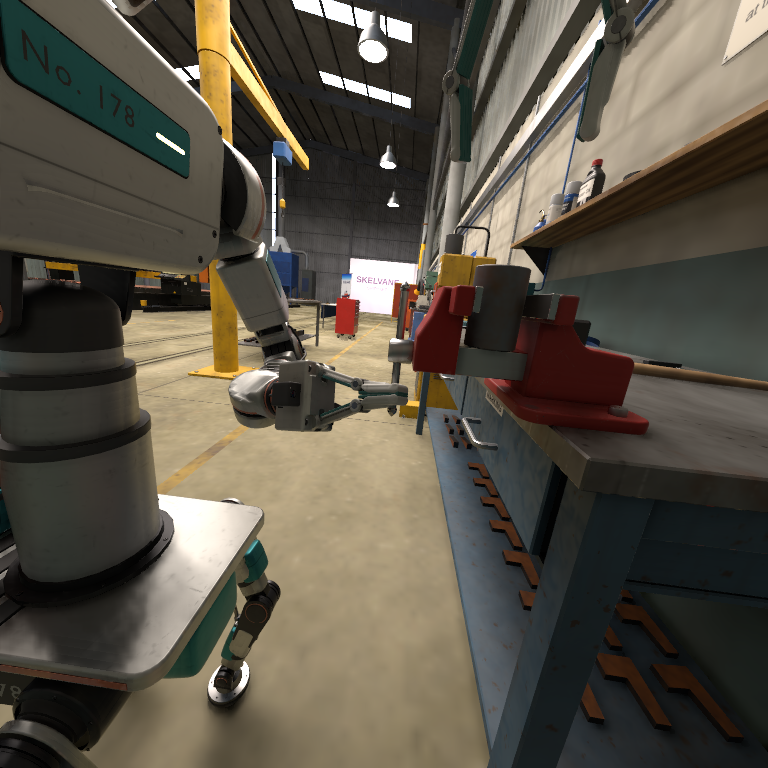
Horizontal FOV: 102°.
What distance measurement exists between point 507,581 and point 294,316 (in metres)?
13.705

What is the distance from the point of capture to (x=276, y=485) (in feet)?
5.317

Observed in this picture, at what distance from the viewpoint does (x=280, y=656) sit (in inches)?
33.96

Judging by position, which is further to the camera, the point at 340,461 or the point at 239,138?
the point at 239,138

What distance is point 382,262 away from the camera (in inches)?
945.27

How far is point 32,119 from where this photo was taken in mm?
264

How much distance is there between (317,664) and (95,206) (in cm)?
110.6

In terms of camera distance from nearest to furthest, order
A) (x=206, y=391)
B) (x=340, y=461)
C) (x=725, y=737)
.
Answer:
(x=725, y=737)
(x=340, y=461)
(x=206, y=391)

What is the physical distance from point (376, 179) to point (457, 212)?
26373 millimetres

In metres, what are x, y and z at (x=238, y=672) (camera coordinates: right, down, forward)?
(-0.371, 0.735, 0.784)

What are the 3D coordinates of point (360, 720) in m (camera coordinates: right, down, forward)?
(-0.057, 0.817, 0.747)

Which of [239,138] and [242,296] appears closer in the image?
[242,296]

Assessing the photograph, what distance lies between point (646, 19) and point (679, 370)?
5.453ft

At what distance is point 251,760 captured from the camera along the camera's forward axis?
2.189 ft

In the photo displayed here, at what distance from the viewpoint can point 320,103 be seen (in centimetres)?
2164.4

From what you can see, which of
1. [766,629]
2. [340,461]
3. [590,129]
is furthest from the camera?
[340,461]

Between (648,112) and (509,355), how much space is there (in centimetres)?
159.7

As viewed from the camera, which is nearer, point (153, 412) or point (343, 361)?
point (153, 412)

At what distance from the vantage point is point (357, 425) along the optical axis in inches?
98.10

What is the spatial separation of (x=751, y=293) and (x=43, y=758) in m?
1.492

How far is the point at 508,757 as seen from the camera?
1.243 ft

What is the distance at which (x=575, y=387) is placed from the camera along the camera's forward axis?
1.105 feet

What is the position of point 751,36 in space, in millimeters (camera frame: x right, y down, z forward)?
(996, -942, 835)
